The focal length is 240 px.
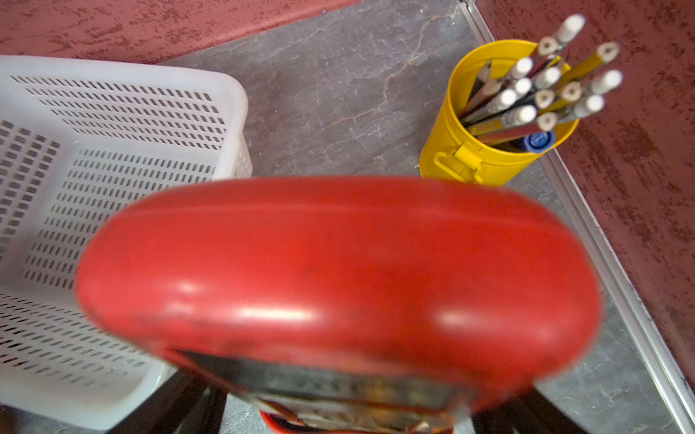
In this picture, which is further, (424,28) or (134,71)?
(424,28)

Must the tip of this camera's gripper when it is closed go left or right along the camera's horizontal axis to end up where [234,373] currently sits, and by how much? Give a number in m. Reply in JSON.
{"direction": "left", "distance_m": 0.023}

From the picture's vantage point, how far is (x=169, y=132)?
30.0 centimetres

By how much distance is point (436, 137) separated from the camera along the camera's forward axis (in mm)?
225

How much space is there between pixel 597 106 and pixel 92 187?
49.6 cm

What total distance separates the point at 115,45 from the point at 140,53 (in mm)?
30

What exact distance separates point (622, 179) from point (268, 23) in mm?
519

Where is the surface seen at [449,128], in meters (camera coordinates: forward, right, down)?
(0.193, 0.084, -0.062)

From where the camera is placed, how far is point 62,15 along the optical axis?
0.328 metres

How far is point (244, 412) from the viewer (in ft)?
0.794

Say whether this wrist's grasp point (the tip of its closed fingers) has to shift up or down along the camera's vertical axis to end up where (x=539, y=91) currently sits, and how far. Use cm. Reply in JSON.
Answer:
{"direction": "up", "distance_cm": 10.1}

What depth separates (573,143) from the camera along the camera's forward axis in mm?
308

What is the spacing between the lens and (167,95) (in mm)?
249

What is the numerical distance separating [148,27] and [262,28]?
16.5 cm

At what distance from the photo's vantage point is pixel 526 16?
330mm

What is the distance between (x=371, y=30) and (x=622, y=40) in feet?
0.905

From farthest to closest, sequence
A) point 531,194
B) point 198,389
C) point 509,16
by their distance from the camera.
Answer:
point 509,16 > point 531,194 > point 198,389

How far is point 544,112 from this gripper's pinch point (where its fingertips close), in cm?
13.1

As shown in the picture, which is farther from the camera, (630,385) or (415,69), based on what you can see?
(415,69)

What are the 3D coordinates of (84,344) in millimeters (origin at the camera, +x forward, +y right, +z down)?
(216, -230, 110)

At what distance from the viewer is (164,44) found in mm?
389

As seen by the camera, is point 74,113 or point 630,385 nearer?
point 630,385

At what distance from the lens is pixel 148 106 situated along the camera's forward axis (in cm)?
27.0

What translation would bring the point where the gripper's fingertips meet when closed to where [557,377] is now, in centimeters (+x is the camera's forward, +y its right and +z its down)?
(12.9, 19.6, 9.1)

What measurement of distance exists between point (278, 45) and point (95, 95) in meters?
0.232

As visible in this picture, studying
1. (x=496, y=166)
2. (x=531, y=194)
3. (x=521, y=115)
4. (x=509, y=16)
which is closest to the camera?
(x=521, y=115)

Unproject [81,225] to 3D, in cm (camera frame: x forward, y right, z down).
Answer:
(31.1, -33.4, 1.6)
